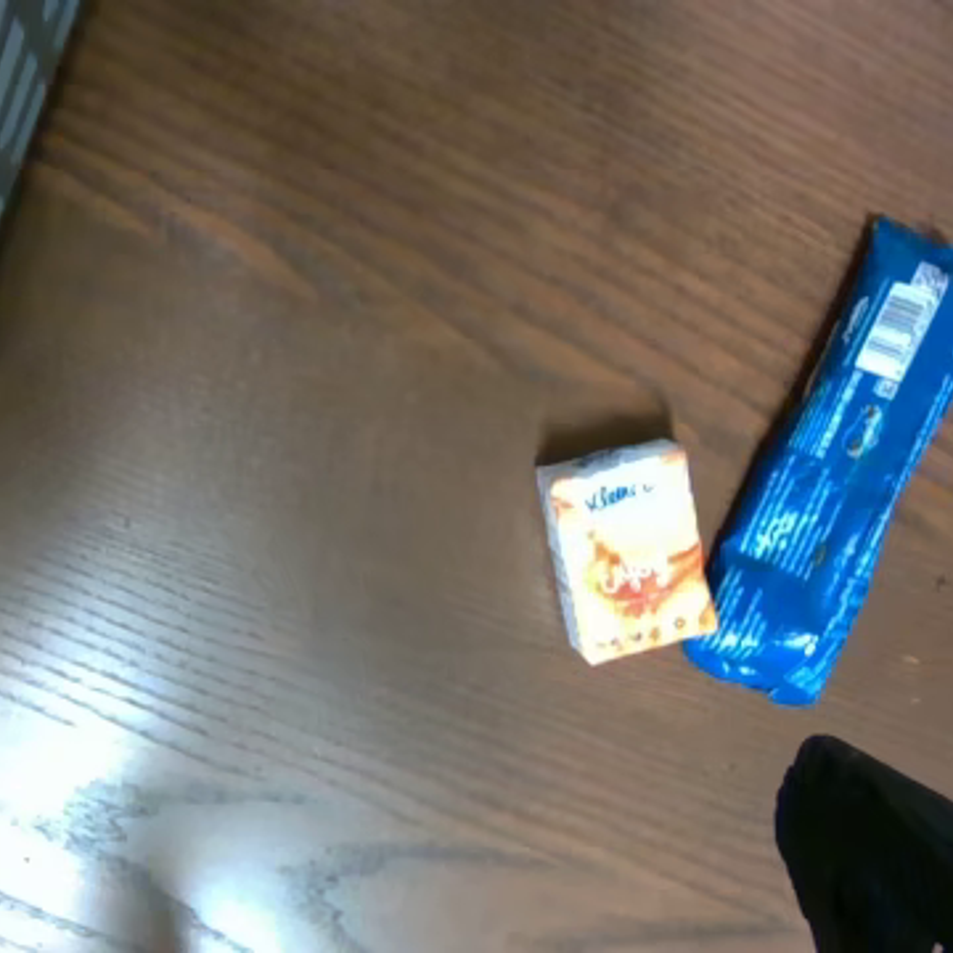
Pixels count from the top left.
Input: How far must the arm move sideways so the gripper is aligned with the blue Oreo pack near 792,567?
A: 16.5 centimetres to the left
B: 16.5 centimetres to the right
Output: B
Input: How far must the arm move sideways so the gripper is aligned with the small orange box near 615,493?
A: 9.1 centimetres to the right
B: 9.1 centimetres to the left
Output: A
Input: Measured only along the gripper's pointing direction, how far away from the fingertips is the small orange box near 615,493?
A: 62.4 centimetres
B: 20.7 centimetres
C: 108.2 centimetres
D: 35.9 centimetres
Output: B
